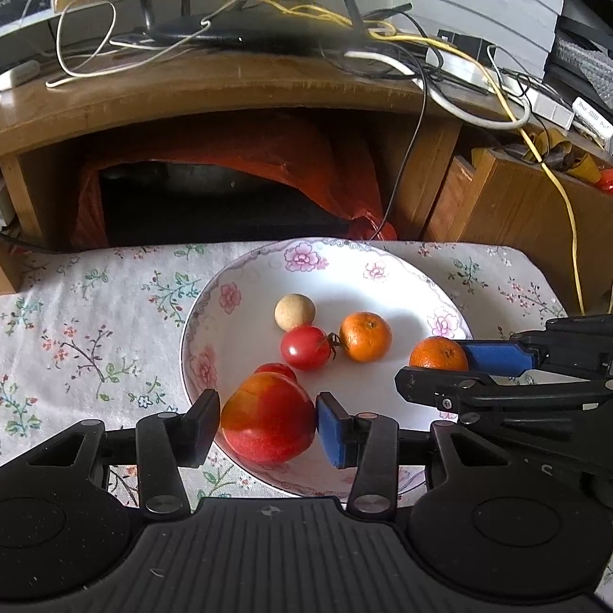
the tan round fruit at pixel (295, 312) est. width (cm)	2.7
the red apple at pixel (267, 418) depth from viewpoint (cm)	12.5
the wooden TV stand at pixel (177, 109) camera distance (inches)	7.8
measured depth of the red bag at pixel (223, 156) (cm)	29.8
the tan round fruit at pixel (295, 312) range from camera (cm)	22.1
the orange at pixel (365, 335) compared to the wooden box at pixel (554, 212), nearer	orange
